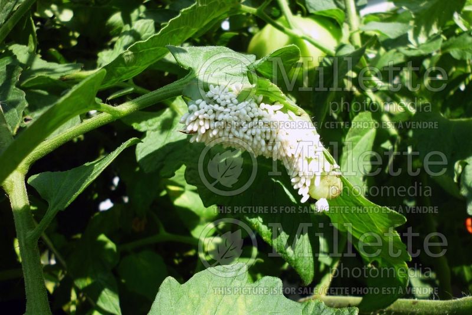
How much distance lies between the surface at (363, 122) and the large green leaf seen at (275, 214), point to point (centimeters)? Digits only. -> 8.2
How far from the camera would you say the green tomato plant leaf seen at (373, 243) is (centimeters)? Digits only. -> 37.8
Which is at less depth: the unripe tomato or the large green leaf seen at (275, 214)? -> large green leaf
